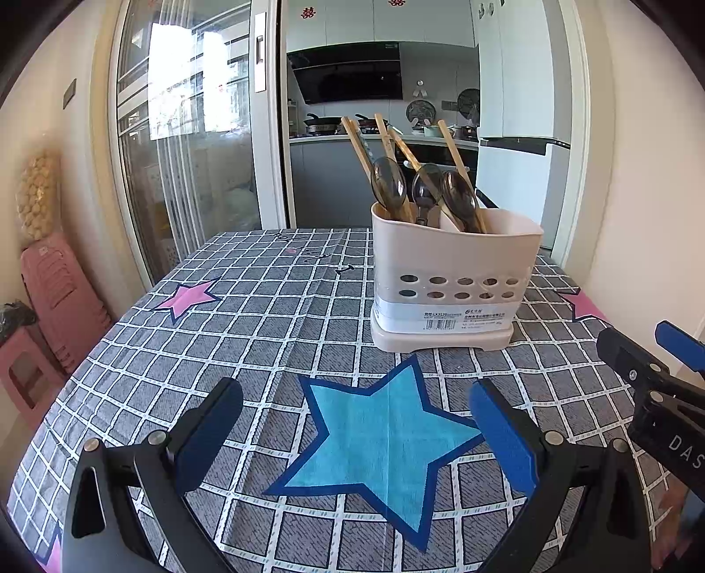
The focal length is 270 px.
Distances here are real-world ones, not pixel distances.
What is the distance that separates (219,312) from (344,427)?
23.4cm

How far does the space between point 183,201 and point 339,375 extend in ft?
2.411

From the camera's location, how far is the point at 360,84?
69.13 inches

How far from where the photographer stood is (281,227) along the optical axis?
61.7 cm

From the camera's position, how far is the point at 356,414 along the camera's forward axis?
0.679 feet

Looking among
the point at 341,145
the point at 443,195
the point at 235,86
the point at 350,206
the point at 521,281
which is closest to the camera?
the point at 521,281

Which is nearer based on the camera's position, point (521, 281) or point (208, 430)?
point (208, 430)

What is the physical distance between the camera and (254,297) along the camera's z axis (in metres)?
0.358

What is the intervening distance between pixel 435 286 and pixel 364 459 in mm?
149

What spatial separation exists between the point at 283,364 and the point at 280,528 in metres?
0.155

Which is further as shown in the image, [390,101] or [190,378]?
[390,101]

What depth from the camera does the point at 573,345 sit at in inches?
9.86

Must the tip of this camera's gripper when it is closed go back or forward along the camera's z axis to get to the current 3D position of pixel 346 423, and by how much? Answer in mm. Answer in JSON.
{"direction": "forward", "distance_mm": 70}

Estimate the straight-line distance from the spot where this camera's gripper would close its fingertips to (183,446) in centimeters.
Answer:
8.9

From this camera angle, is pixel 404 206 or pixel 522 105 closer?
pixel 404 206

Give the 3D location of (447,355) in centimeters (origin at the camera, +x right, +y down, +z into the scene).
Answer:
(9.3, 5.3, 25.9)

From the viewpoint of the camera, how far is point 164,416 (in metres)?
0.191

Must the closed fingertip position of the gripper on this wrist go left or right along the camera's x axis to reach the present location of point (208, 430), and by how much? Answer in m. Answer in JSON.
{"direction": "left", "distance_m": 0.044}

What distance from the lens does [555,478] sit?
4.2cm

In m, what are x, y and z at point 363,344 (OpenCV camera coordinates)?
(0.008, 0.044, 0.277)

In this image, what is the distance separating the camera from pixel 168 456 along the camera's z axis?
5.0 cm

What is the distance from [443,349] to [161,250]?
1.006 meters

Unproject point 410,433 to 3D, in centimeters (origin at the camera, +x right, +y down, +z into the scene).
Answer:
(4.2, 10.2, 18.9)

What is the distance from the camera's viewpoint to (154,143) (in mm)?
543

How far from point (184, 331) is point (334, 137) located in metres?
1.863

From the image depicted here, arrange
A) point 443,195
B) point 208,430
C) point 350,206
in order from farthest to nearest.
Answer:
point 350,206, point 443,195, point 208,430

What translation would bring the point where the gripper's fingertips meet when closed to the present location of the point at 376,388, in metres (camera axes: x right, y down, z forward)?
(0.018, 0.041, 0.099)
